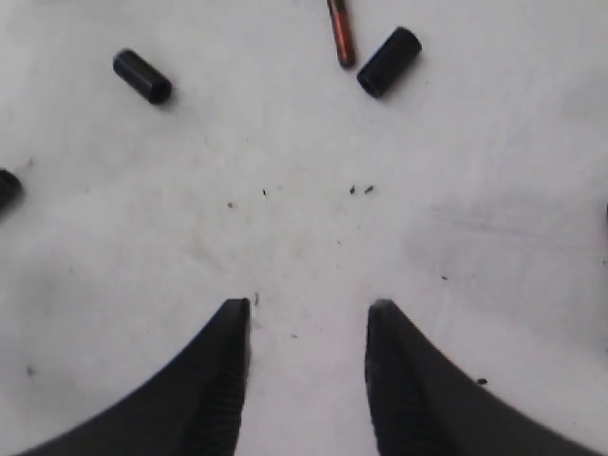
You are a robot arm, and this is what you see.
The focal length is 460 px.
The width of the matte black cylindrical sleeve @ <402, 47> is 0.017 m.
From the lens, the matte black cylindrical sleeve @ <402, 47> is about 0.244 m away.
